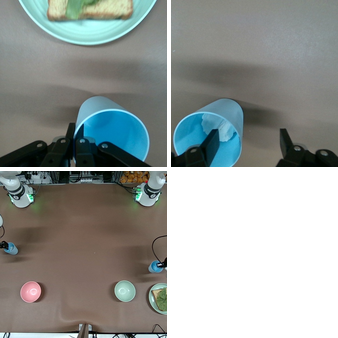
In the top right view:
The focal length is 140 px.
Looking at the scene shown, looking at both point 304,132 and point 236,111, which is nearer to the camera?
point 236,111

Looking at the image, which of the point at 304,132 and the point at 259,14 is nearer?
the point at 259,14

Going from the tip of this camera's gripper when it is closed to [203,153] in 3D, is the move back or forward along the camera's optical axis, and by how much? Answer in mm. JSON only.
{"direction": "back", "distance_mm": 50}

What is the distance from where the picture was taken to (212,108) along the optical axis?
16.6 centimetres

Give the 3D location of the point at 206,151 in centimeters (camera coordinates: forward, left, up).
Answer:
(11.8, 4.2, -5.9)

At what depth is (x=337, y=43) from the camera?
19.2 centimetres

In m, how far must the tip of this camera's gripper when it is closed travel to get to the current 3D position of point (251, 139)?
0.08

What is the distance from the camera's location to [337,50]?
7.62 inches

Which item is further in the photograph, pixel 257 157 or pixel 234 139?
pixel 257 157

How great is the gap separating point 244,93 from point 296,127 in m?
0.10

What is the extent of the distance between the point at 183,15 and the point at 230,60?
0.09 m

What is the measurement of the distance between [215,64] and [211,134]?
11.0 centimetres

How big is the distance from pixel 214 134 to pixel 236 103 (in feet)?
0.26

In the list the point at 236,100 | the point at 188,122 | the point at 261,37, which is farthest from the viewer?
the point at 236,100

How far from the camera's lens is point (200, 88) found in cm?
22.2

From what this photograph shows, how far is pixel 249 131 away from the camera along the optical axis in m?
0.23

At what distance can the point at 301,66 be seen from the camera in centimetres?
20.2

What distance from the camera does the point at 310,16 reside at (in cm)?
18.8

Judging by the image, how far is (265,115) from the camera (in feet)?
0.73

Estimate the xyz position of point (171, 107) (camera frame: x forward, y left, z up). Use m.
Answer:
(0.233, 0.143, -0.041)

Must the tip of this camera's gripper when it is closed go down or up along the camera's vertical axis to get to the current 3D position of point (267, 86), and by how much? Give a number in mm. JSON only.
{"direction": "up", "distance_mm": 55}

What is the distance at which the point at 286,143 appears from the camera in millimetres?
119

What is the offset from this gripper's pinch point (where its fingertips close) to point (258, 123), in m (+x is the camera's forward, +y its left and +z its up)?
(0.062, -0.013, -0.008)

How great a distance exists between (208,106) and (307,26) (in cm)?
17.8

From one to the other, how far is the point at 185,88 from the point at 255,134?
141mm

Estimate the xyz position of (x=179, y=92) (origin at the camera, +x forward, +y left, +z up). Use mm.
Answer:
(226, 124, -15)

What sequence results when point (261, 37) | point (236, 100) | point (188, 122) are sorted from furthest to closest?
point (236, 100), point (261, 37), point (188, 122)
